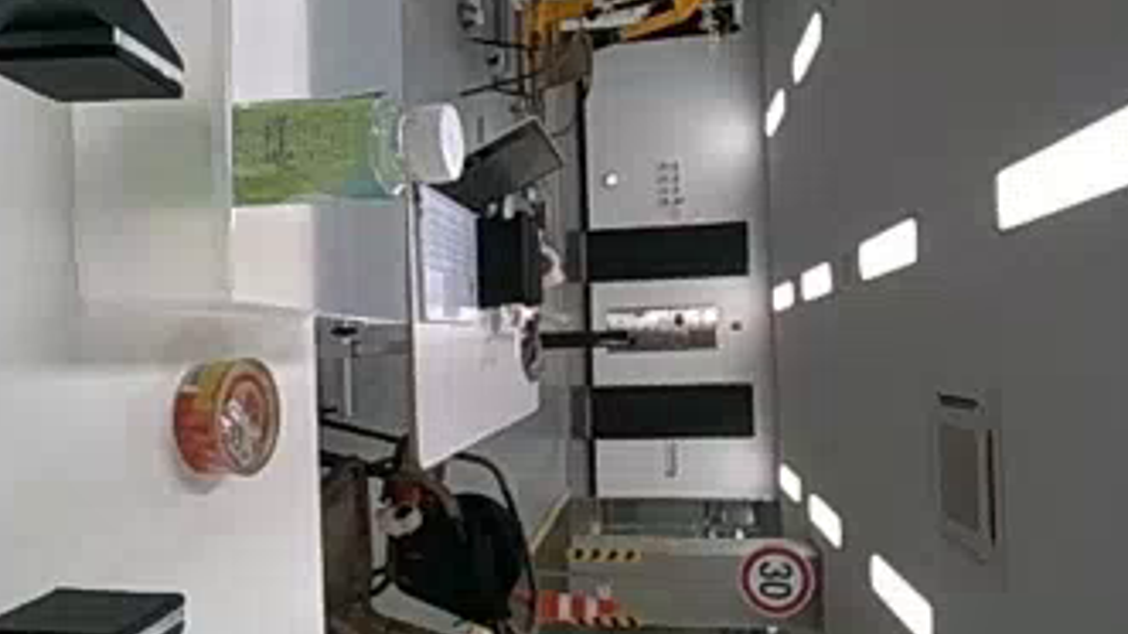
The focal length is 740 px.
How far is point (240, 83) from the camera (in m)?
0.545
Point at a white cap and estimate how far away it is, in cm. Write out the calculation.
Pixel: (434, 148)
Opposite edges: (428, 106), (437, 183)
Span in pixels = sqrt((437 - 428)**2 + (183 - 106)**2) = 78 px
Real span ~ 4.1 cm
Distance from the camera = focal length * real span / span in pixels = 740 * 4.1 / 78 = 38.9 cm
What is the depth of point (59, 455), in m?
0.368
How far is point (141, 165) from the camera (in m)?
0.367
